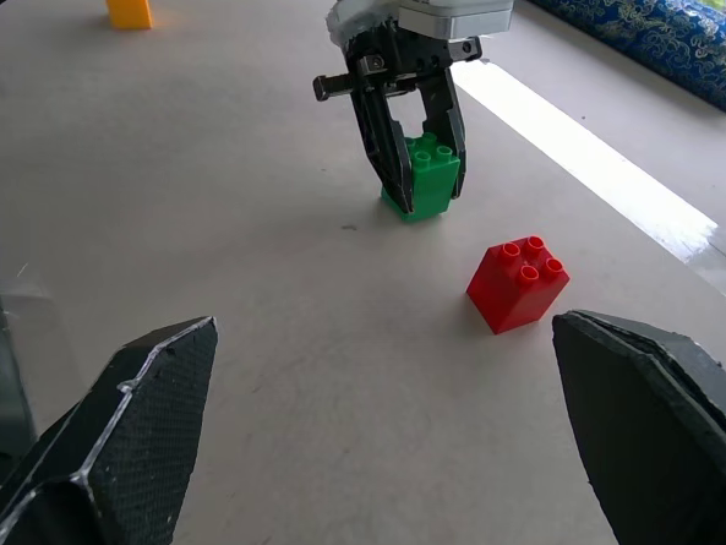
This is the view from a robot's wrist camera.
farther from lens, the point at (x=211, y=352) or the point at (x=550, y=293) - the point at (x=550, y=293)
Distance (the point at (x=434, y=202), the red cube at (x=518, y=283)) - 8.2 cm
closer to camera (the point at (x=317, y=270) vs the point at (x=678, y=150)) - the point at (x=317, y=270)
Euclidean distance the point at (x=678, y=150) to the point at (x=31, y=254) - 46.5 cm
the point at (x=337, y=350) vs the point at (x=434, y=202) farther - the point at (x=434, y=202)
